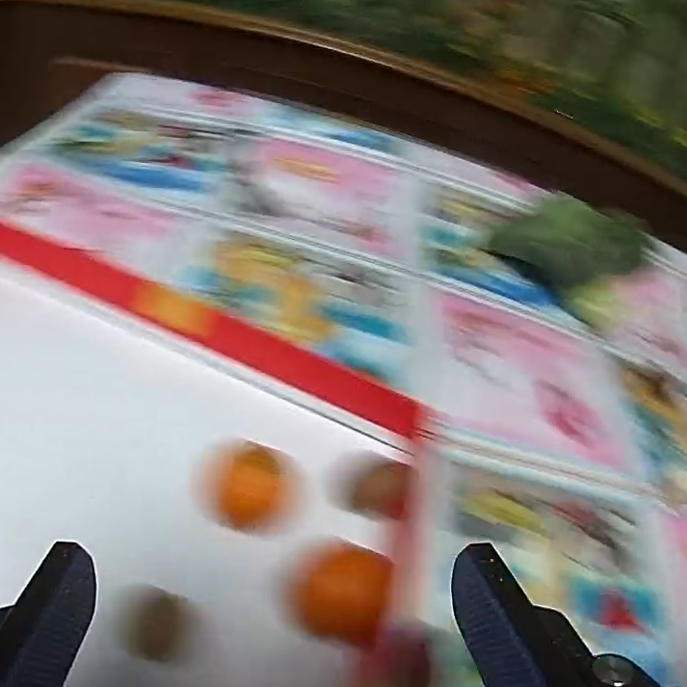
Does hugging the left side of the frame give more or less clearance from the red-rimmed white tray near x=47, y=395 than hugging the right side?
less
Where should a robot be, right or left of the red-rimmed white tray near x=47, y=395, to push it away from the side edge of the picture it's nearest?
left
